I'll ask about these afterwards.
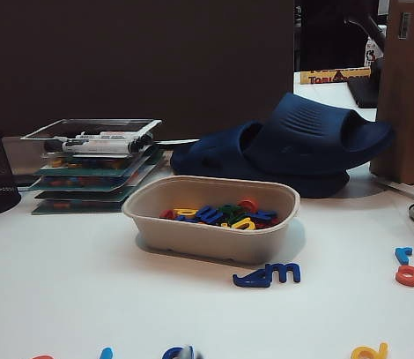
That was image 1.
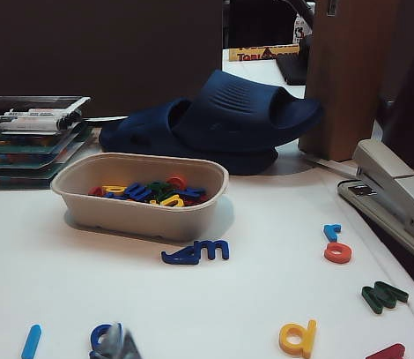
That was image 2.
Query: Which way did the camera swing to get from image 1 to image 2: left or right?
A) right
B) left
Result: A
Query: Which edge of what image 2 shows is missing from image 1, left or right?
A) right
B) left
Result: A
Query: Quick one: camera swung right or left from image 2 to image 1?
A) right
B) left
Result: B
